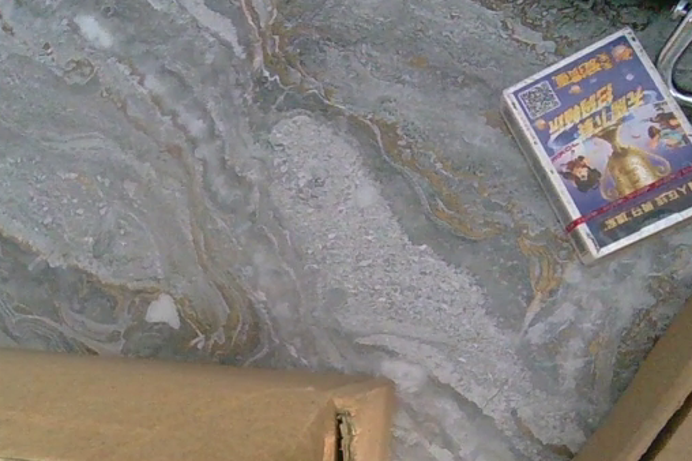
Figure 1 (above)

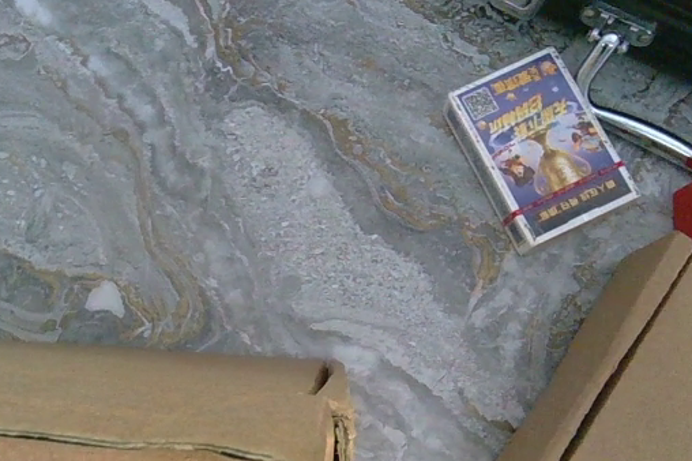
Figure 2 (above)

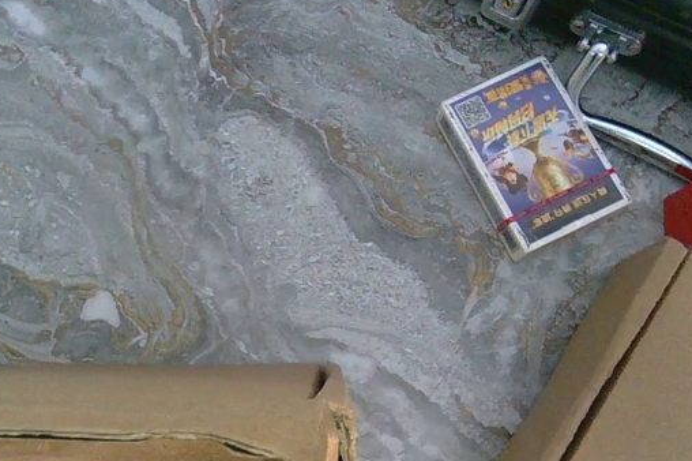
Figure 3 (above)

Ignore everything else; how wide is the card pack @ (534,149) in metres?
0.063m
